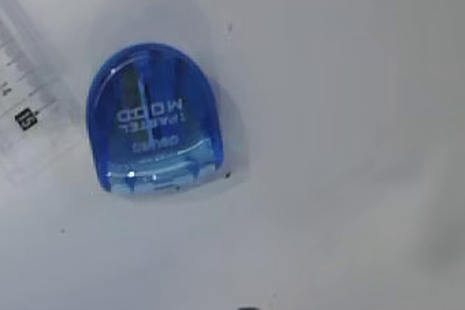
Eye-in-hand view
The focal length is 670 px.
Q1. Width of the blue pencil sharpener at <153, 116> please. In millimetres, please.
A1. 35

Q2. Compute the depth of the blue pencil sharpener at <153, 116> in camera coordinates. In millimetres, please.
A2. 180

